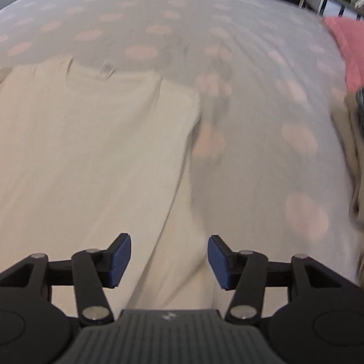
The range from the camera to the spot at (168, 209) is 0.29 m.
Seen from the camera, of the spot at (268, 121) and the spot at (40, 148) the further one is the spot at (268, 121).
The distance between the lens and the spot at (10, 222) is 0.25 m.
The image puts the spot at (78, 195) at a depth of 0.29 m.
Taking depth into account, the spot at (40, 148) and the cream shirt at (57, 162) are 0.04 m apart.
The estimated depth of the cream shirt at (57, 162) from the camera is 0.31 m.
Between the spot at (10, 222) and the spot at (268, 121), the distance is 0.42 m.
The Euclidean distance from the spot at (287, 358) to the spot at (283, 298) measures 0.24 m.
